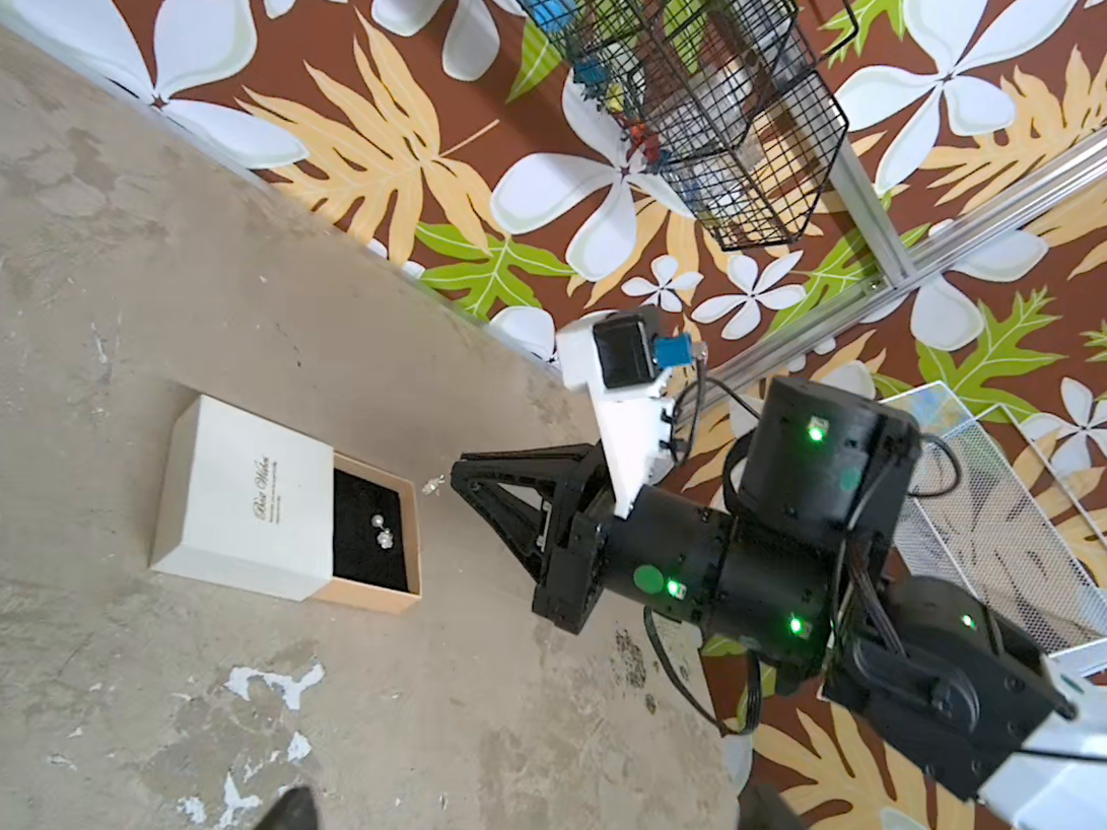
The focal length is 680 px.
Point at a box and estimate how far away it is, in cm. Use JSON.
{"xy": [272, 507], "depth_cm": 40.2}
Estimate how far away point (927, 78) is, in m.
0.656
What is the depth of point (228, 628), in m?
0.388
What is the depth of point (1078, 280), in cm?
75.1
